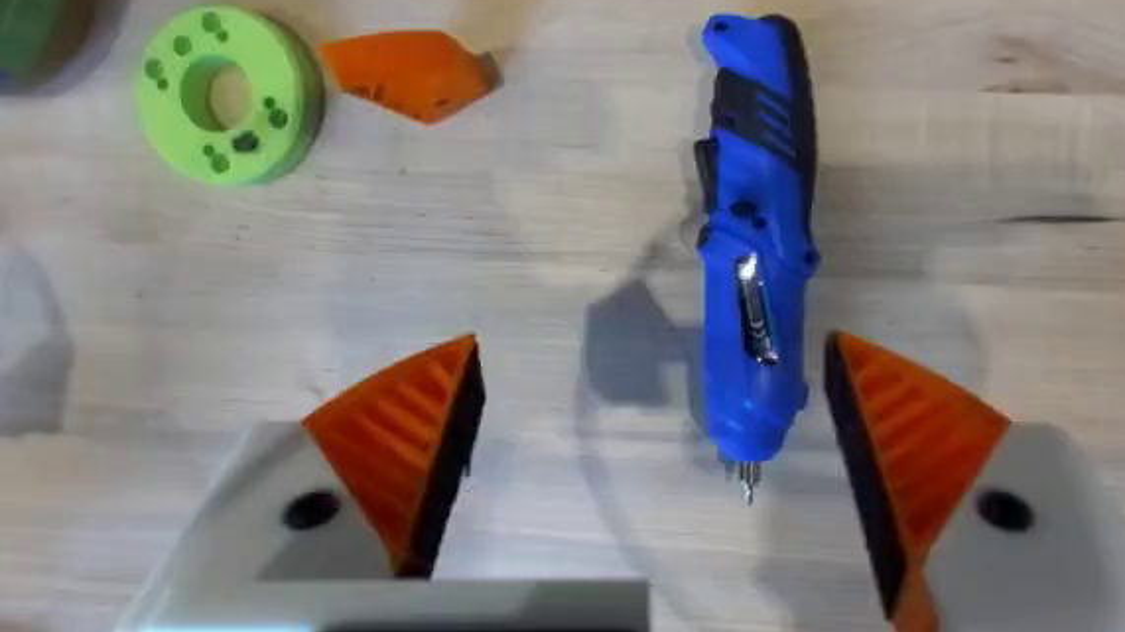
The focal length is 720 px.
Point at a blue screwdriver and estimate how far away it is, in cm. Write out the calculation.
Position in the image: (755, 152)
Endpoints: (753, 18), (761, 464)
Apparent size = sqrt((761 - 753)^2 + (464 - 18)^2) = 446 px
Physical size ≈ 20.1 cm
Depth = focal length * physical size / apparent size = 720 * 20.1 / 446 = 32.4 cm
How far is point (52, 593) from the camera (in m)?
0.419
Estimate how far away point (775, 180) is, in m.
0.318
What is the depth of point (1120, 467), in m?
0.352
